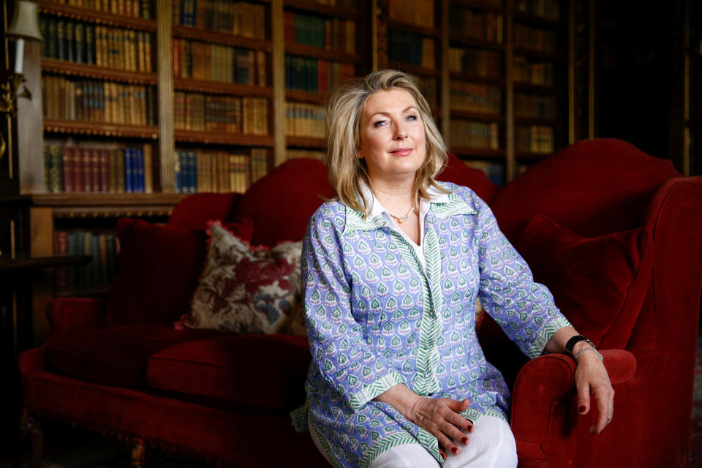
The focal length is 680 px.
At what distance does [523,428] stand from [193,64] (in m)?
3.04

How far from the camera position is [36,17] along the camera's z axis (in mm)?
2908

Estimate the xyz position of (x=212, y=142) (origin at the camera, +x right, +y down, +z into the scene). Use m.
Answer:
(-0.79, -0.52, 3.84)

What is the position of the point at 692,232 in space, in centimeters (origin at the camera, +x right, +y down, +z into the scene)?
(86, 0, 170)

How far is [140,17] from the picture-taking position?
3.56 m

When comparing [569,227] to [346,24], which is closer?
[569,227]

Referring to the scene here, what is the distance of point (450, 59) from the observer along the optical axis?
480cm

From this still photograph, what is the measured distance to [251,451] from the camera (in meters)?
1.82

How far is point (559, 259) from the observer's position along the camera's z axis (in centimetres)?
170

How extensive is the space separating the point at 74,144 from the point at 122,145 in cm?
25

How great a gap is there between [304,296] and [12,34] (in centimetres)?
217

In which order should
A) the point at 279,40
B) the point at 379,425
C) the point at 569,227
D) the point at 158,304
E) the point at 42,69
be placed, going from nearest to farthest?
the point at 379,425 → the point at 569,227 → the point at 158,304 → the point at 42,69 → the point at 279,40

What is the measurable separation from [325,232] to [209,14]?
2781 millimetres

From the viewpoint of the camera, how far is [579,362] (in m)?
1.33

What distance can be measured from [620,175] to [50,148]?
2705 mm

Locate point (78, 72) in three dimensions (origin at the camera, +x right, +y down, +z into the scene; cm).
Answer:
(-137, -81, 339)

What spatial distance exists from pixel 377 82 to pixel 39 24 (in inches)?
94.9

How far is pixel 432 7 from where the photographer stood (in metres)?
4.70

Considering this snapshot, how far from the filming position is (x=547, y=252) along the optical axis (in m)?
1.74

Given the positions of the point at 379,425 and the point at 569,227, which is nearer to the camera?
the point at 379,425

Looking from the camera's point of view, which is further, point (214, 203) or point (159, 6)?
point (159, 6)

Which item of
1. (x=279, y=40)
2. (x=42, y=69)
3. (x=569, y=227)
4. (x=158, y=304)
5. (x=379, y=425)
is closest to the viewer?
(x=379, y=425)

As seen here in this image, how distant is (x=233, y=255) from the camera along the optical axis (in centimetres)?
238
